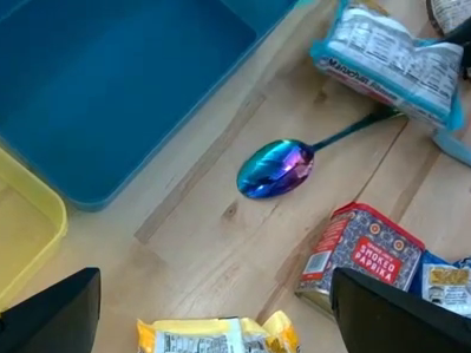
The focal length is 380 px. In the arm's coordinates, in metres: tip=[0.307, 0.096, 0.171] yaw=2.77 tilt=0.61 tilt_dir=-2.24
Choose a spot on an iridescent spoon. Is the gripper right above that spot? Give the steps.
Iridescent spoon: pixel (275, 168)
Going straight down, the gripper lands at: (148, 298)
Offset right in the image: about 0.100 m
Offset up in the image: about 0.104 m
Image right, in the arm's axes = (cos(yaw), sin(yaw)) = (cos(2.77), sin(2.77)) = (-0.932, 0.363)
Image up, in the arm's axes = (-sin(yaw), cos(yaw)) = (-0.363, -0.932)
Move = offset right * image right + offset up * image up = 0.100 * (-0.932, 0.363) + 0.104 * (-0.363, -0.932) = (-0.131, -0.061) m
Goal = tip + move = (0.307, 0.096) + (-0.131, -0.061) = (0.176, 0.035) m
Distance to move = sqrt((-0.131)^2 + (-0.061)^2) = 0.145 m
Lined up (within 0.02 m)? 0.145 >= 0.02, so no
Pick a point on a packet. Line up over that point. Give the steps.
Packet: pixel (387, 59)
Going straight down, the gripper lands at: (148, 298)
Offset right in the image: about 0.192 m
Offset up in the image: about 0.196 m
Image right, in the arm's axes = (cos(yaw), sin(yaw)) = (cos(2.77), sin(2.77)) = (-0.932, 0.363)
Image up, in the arm's axes = (-sin(yaw), cos(yaw)) = (-0.363, -0.932)
Move = offset right * image right + offset up * image up = 0.192 * (-0.932, 0.363) + 0.196 * (-0.363, -0.932) = (-0.250, -0.113) m
Goal = tip + move = (0.307, 0.096) + (-0.250, -0.113) = (0.057, -0.017) m
Distance to move = sqrt((-0.250)^2 + (-0.113)^2) = 0.274 m
Already lined up (within 0.02 m)? 0.274 >= 0.02, so no
